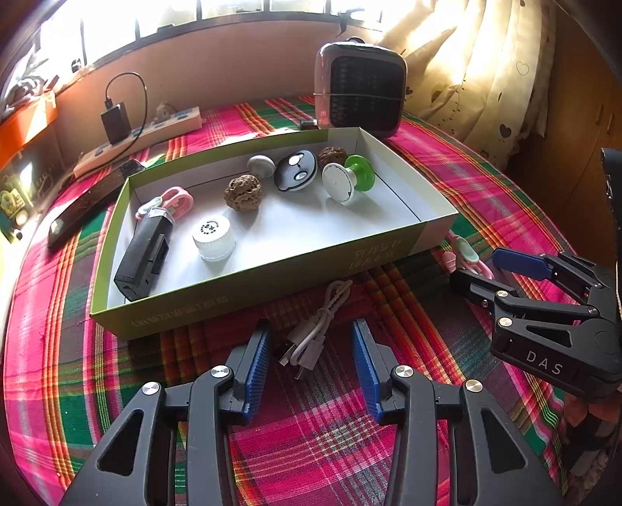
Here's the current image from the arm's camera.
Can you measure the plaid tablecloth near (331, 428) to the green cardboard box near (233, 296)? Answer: 83 mm.
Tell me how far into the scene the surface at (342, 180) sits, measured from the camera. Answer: 174 mm.
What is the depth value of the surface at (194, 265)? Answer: 150 mm.
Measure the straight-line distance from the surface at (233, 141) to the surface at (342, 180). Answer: 184 mm.
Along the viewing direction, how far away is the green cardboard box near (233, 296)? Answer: 118 mm.
